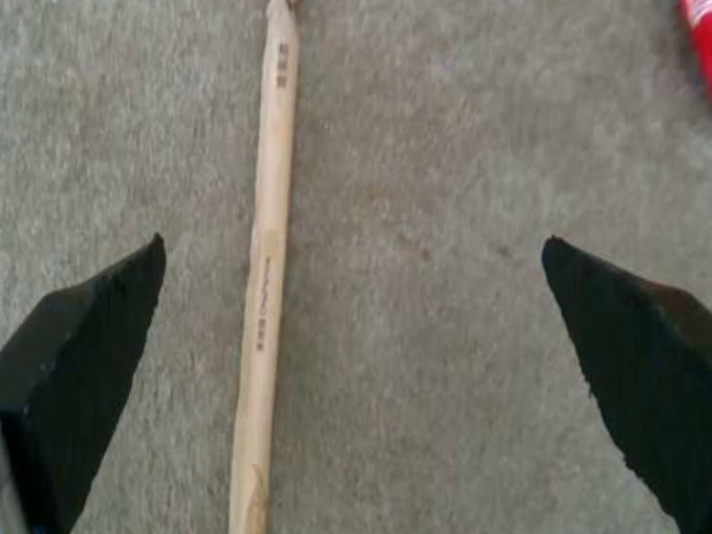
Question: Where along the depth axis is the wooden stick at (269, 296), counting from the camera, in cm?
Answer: 23.2cm

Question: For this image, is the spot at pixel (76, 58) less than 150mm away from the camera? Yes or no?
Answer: no

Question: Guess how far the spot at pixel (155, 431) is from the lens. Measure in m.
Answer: 0.232m

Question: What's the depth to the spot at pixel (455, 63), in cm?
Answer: 27.0cm

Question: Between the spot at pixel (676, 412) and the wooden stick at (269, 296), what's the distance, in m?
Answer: 0.176m

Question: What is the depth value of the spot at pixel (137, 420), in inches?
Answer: 9.1in

